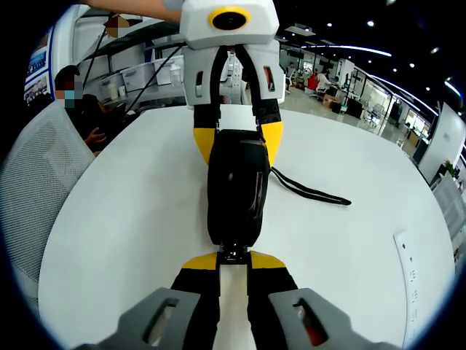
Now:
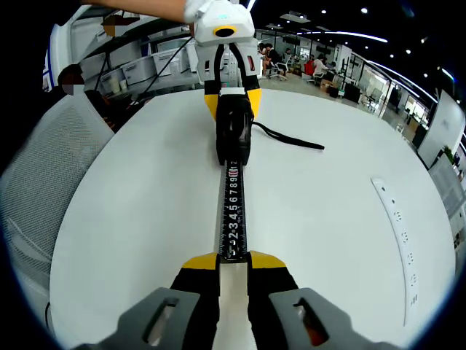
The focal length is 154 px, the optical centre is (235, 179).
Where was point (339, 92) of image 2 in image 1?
[342, 108]
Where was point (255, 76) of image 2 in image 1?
[274, 100]
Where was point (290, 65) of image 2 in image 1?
[294, 79]
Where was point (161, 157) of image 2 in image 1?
[139, 209]
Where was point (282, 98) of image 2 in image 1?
[294, 121]
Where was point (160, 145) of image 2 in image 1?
[140, 188]
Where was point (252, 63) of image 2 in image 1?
[270, 78]
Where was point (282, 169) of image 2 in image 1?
[300, 242]
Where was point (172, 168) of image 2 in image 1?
[152, 232]
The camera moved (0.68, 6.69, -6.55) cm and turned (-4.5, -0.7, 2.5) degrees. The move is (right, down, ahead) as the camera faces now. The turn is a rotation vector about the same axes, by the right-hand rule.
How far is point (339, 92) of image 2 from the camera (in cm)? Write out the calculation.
In image 1: (342, 108)
Lens distortion: too large to triangulate
Depth ≈ 306.9 cm
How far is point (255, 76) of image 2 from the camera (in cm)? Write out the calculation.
In image 1: (274, 100)
Lens distortion: too large to triangulate
Depth ≈ 18.1 cm
